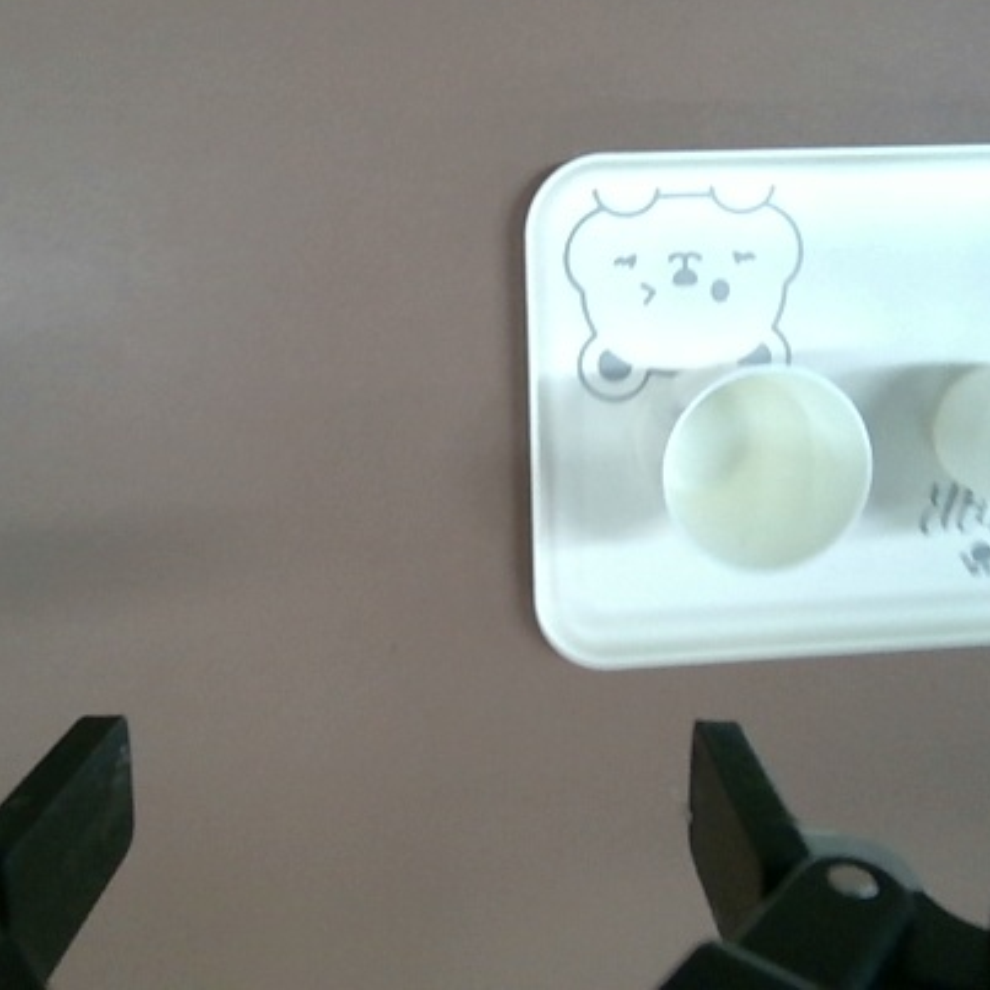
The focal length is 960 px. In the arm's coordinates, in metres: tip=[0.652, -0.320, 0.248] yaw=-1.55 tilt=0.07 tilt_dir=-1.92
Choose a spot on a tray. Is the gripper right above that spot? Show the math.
Tray: at (905, 229)
Spot straight below the gripper: (410, 489)
Gap right in the picture ≈ 0.217 m
Gap up in the picture ≈ 0.110 m
Picture right, in the arm's axes = (cos(yaw), sin(yaw)) = (cos(-1.55), sin(-1.55)) = (0.021, -1.000)
Picture up, in the arm's axes = (-sin(yaw), cos(yaw)) = (1.000, 0.021)
Move = gap right × picture right + gap up × picture up = 0.217 × (0.021, -1.000) + 0.110 × (1.000, 0.021) = (0.115, -0.215) m
New position = tip + move = (0.652, -0.320) + (0.115, -0.215) = (0.767, -0.535) m
Distance to move = √(0.115² + (-0.215)²) = 0.244 m
Lined up (within 0.02 m)? 0.244 ≥ 0.02, so no
